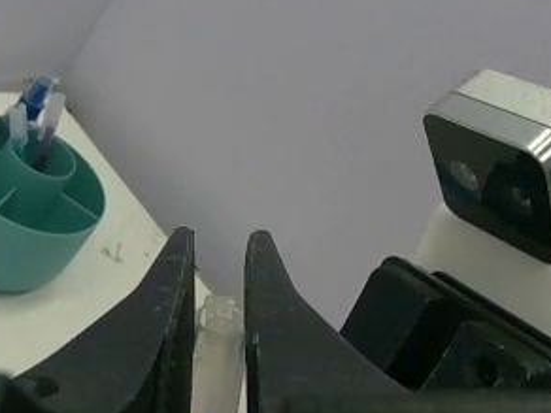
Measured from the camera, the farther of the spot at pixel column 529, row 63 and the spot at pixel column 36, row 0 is the spot at pixel column 36, row 0.
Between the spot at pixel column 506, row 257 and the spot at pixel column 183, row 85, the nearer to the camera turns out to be the spot at pixel column 506, row 257.
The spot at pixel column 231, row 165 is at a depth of 35 inches.
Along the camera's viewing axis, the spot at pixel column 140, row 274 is 31 inches out.
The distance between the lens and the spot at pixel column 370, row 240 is 31 inches.
